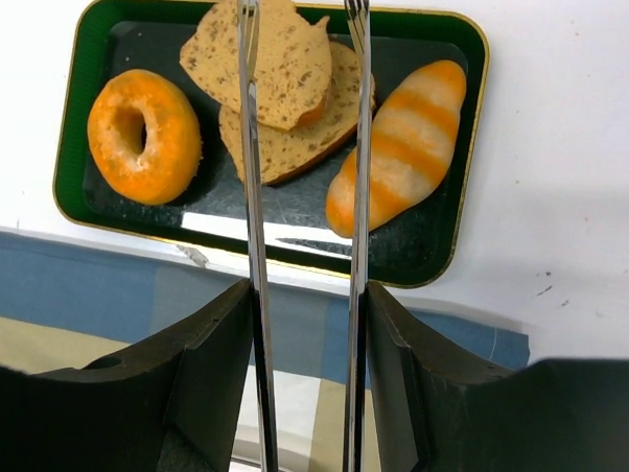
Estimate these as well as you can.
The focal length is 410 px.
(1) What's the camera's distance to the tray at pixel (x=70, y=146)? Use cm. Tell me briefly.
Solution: The estimated depth of the tray at pixel (x=70, y=146) from the camera is 33.5 cm.
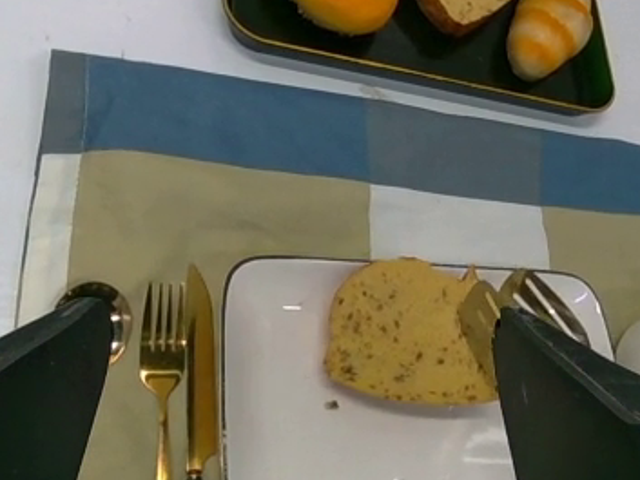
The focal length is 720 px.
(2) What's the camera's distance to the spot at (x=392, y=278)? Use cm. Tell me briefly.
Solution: The estimated depth of the spot at (x=392, y=278) from the camera is 40.2 cm.
